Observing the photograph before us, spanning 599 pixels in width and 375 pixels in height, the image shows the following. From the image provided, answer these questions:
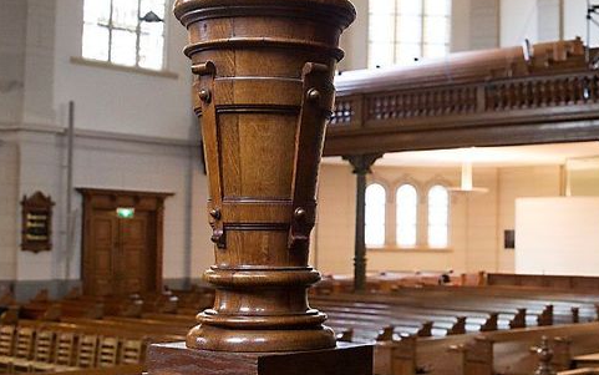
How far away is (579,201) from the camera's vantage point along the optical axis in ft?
63.7

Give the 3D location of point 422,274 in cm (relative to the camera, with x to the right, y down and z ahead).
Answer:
(251, 177, 2228)

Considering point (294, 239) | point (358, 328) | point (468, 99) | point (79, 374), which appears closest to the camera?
point (294, 239)

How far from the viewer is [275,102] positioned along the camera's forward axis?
79.4 inches

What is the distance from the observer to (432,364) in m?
7.33

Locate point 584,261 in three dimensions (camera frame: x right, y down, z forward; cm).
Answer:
(507, 132, 1924)

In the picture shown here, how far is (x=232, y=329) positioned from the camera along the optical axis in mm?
2053

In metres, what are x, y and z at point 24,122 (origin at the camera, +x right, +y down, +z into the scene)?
(-4.12, -0.98, 17.04)

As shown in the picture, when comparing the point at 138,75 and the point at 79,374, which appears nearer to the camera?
the point at 79,374

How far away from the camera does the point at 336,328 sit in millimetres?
10430

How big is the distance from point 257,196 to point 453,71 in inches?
653

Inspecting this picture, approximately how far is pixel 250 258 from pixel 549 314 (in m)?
9.30

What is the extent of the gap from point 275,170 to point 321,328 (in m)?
0.32

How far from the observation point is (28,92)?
17.1m

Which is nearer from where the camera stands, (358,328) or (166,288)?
(358,328)

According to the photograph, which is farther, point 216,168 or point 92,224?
point 92,224

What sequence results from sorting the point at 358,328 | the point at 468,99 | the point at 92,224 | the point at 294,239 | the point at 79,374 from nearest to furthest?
1. the point at 294,239
2. the point at 79,374
3. the point at 358,328
4. the point at 468,99
5. the point at 92,224

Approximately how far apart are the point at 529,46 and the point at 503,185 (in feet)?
18.6

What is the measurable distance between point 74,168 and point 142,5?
3104 mm

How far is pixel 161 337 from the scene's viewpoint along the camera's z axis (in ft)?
29.6

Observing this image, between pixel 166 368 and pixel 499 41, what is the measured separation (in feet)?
64.9

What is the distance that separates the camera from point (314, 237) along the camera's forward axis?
67.9 ft

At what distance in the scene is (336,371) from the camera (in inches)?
81.8
